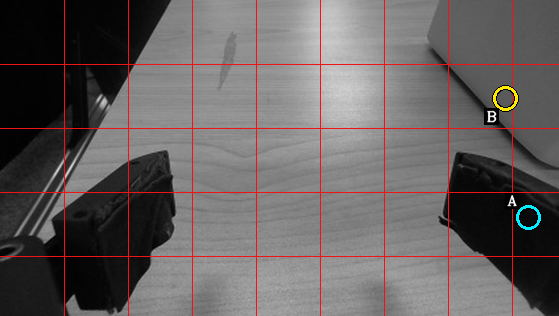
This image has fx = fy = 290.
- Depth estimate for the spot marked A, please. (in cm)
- 6.6 cm.
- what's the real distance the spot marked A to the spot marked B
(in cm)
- 13.8 cm.
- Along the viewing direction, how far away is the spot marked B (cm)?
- 16.9 cm.
